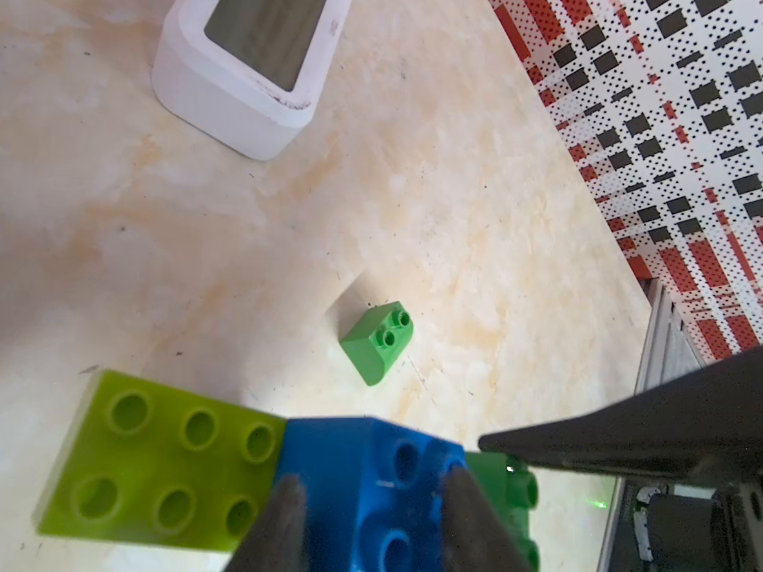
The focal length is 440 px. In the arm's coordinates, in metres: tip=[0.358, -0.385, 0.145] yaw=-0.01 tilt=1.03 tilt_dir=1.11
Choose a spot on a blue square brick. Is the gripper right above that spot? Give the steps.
Blue square brick: pixel (368, 511)
Where the gripper would land: (370, 495)
Error right in the image ≈ -0.004 m
Error up in the image ≈ -0.002 m
Image right, in the arm's axes = (cos(yaw), sin(yaw)) = (cos(-0.01), sin(-0.01)) = (1.000, -0.010)
Image up, in the arm's axes = (-sin(yaw), cos(yaw)) = (0.010, 1.000)
Move = error right × image right + error up × image up = -0.004 × (1.000, -0.010) + (-0.002) × (0.010, 1.000) = (-0.004, -0.002) m
Goal = tip + move = (0.358, -0.385) + (-0.004, -0.002) = (0.354, -0.387) m
Length of the move = √((-0.004)² + (-0.002)²) = 0.004 m
Lined up (within 0.02 m)? 0.004 < 0.02, so yes
